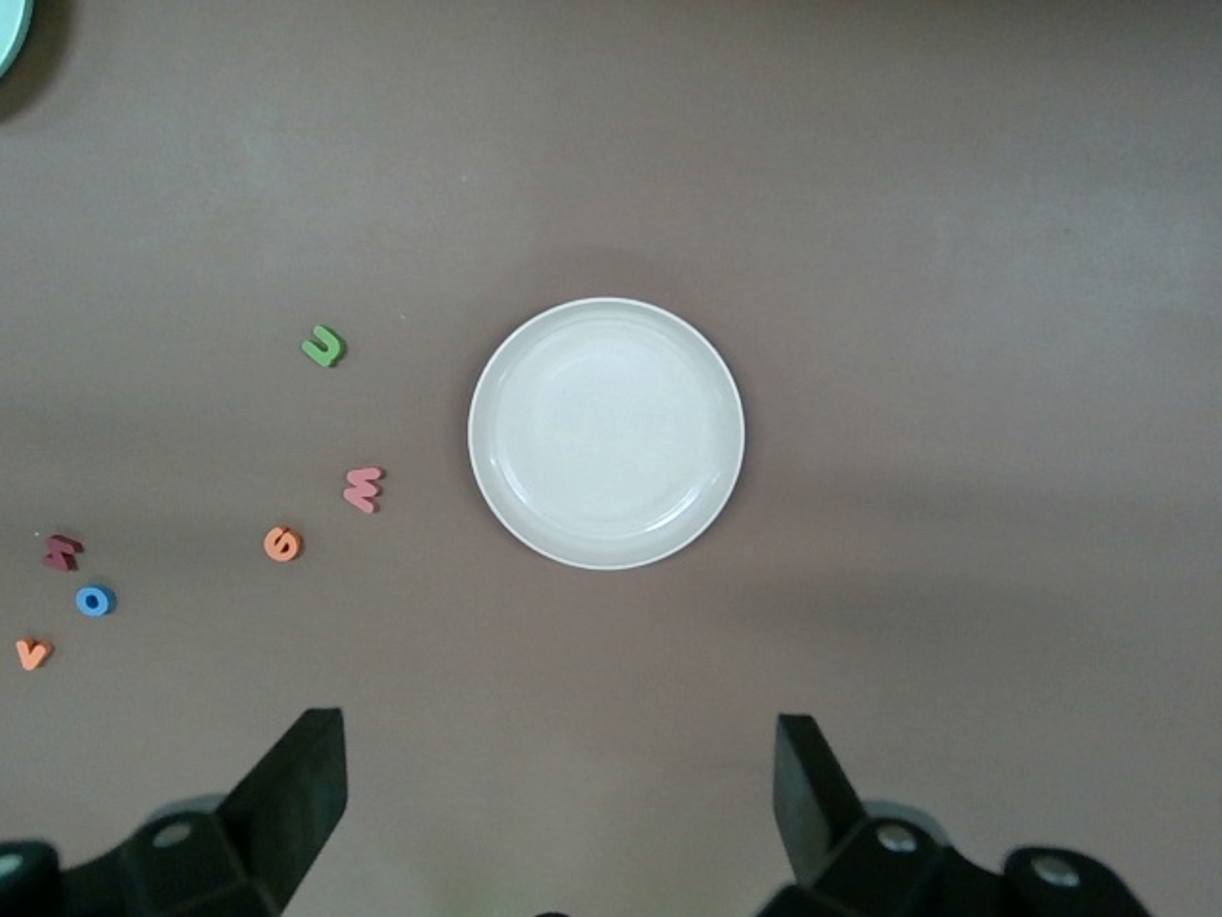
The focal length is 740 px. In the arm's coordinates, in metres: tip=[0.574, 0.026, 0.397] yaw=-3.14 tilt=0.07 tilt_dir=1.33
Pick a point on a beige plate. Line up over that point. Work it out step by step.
Beige plate: pixel (606, 434)
Spot straight below the gripper: (604, 445)
Error right in the picture: about 0.002 m
Error up in the picture: about 0.009 m
Picture right, in the arm's axes = (cos(yaw), sin(yaw)) = (cos(-3.14), sin(-3.14)) = (-1.000, -0.002)
Picture up, in the arm's axes = (-sin(yaw), cos(yaw)) = (0.002, -1.000)
Move = error right * picture right + error up * picture up = 0.002 * (-1.000, -0.002) + 0.009 * (0.002, -1.000) = (-0.002, -0.009) m
Target = tip + move = (0.574, 0.026) + (-0.002, -0.009) = (0.572, 0.017) m
Distance to move = sqrt((-0.002)^2 + (-0.009)^2) = 0.009 m
Lined up already (within 0.02 m)? 0.009 < 0.02, so yes
